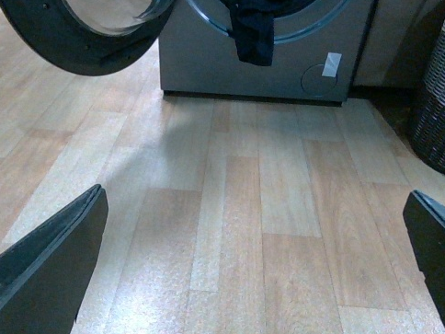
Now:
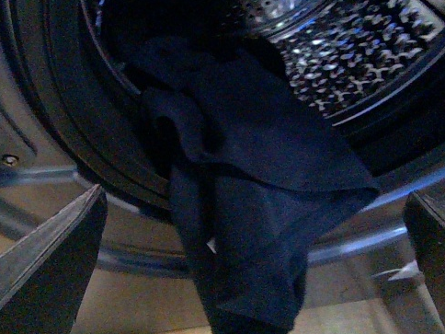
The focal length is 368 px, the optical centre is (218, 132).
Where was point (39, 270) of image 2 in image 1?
on the gripper
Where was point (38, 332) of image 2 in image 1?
on the gripper
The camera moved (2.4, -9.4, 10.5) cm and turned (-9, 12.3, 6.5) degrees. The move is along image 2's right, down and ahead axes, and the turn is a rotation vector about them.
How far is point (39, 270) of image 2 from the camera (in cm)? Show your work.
In image 1: it moves with the camera, so can't triangulate
Depth ~ 6.9 cm
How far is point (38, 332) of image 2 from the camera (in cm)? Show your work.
In image 1: it moves with the camera, so can't triangulate
Depth ~ 7.1 cm
